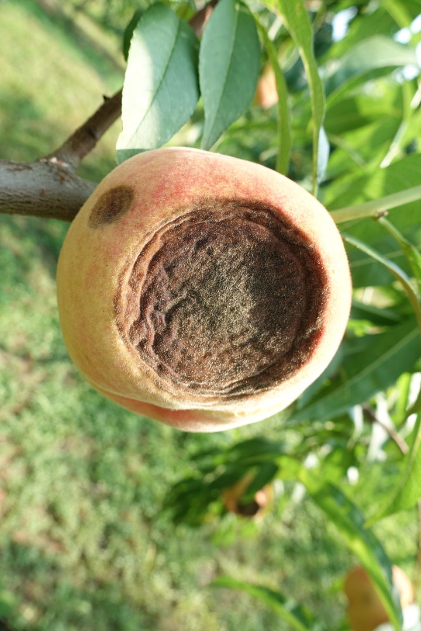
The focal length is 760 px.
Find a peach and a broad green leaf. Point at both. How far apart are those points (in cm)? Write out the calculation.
Peach: at (201, 289), depth ≈ 17.0 cm
Broad green leaf: at (158, 80), depth ≈ 20.3 cm
Gap in the image plane ≈ 5.8 cm
Depth gap = 20.3 − 17.0 = 3.3 cm
Total distance = √(gap in the image plane² + depth gap²) = √(5.8² + 3.3²) = 6.7 cm
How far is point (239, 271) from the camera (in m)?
0.17
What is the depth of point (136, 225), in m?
0.17
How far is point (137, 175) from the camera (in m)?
0.17
